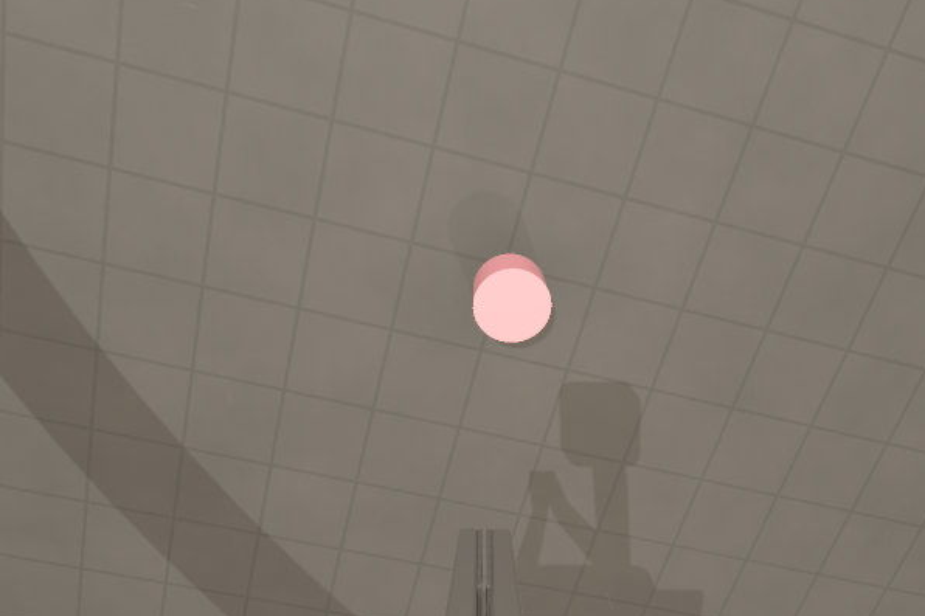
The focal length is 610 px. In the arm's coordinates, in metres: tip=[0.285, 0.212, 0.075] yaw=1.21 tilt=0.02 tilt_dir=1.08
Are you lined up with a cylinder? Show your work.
Cylinder: pixel (511, 298)
Going straight down, the gripper lands at: (479, 312)
Offset right in the picture ≈ 0.013 m
Offset up in the picture ≈ 0.014 m
Picture right, in the arm's axes = (cos(yaw), sin(yaw)) = (cos(1.21), sin(1.21)) = (0.353, 0.936)
Picture up, in the arm's axes = (-sin(yaw), cos(yaw)) = (-0.936, 0.353)
Move = offset right · picture right + offset up · picture up = 0.013 · (0.353, 0.936) + 0.014 · (-0.936, 0.353) = (-0.009, 0.017) m
New position = tip + move = (0.285, 0.212) + (-0.009, 0.017) = (0.276, 0.229) m
Distance to move = √((-0.009)² + 0.017²) = 0.019 m
Lined up (within 0.02 m)? 0.019 < 0.02, so yes
